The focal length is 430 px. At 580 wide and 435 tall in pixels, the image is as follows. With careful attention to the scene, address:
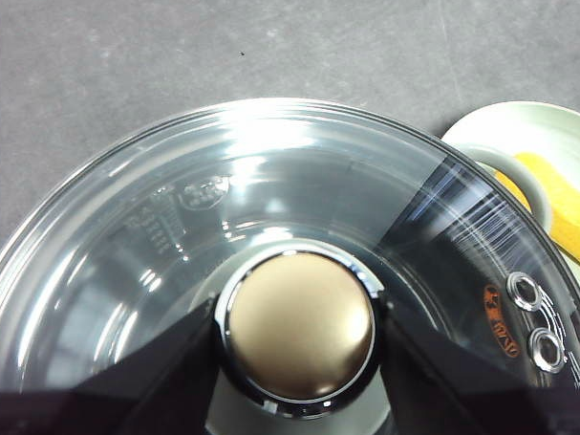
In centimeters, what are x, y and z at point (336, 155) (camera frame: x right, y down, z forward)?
(2.4, -3.1, 21.9)

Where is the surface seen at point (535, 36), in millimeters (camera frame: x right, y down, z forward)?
(253, -186, 444)

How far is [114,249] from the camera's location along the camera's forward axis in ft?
0.678

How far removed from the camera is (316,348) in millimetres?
104

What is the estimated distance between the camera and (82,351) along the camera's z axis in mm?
196

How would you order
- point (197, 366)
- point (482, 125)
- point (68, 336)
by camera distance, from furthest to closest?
point (482, 125) → point (68, 336) → point (197, 366)

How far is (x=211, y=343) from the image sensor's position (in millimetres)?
109

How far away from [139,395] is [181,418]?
0.063 ft

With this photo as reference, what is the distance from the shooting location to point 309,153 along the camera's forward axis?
8.65 inches

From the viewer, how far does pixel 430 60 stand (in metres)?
0.424

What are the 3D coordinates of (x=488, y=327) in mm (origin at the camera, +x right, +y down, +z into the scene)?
(89, 50, 194)

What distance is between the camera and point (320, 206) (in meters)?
0.231

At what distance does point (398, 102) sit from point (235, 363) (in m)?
0.346

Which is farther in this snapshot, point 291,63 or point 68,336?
point 291,63

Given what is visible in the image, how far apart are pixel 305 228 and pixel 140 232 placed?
8.4cm

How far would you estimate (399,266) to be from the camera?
0.733 feet

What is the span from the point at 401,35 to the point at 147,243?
346mm

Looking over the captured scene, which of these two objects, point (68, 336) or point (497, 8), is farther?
point (497, 8)

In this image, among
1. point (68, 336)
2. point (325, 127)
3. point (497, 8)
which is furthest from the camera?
point (497, 8)

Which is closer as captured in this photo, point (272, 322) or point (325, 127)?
point (272, 322)

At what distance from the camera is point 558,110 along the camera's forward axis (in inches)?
14.99
